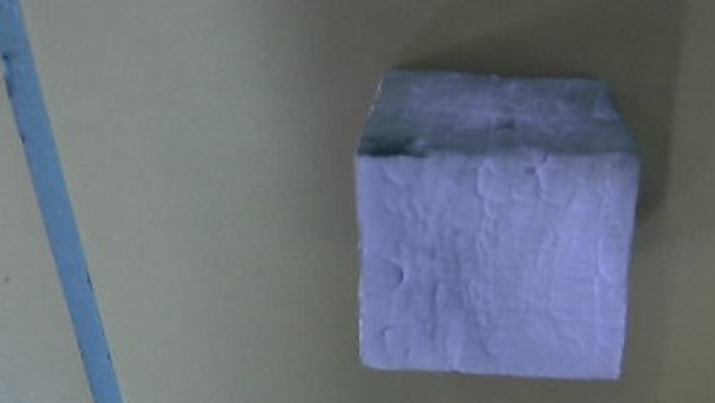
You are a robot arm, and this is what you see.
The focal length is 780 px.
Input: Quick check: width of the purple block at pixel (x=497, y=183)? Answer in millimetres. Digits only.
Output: 59
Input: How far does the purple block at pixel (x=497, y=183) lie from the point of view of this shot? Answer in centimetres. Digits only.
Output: 16.4
